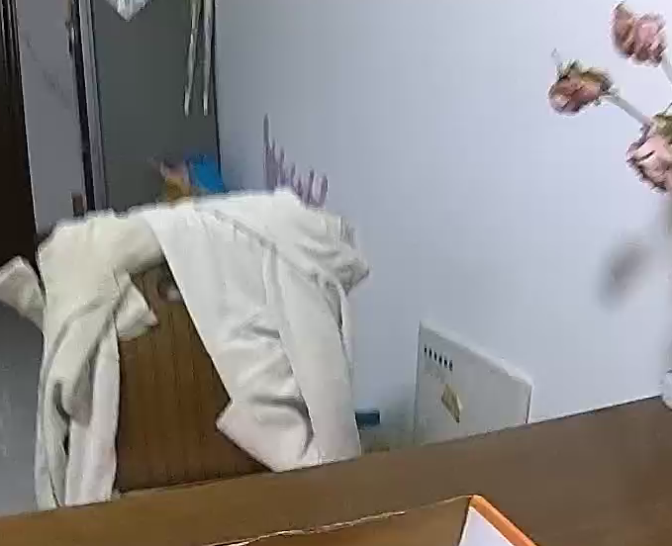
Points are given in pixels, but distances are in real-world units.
What's the straight distance from pixel (598, 169) over to pixel (91, 322)? 85.9 centimeters
Quick one: depth of pixel (463, 380)? Its depth is about 158.9 centimeters.
Straight-line distance, pixel (624, 392) to pixel (288, 224)? Close to 61.9 centimeters.
please estimate depth for pixel (598, 169) Pixel (598, 169) sits about 117.9 centimeters away.
Which is nearer to the camera, would you say: pixel (251, 63) or pixel (249, 348)? That's pixel (249, 348).
What's the depth to pixel (91, 322)? It's roughly 109.5 centimeters from the lens.
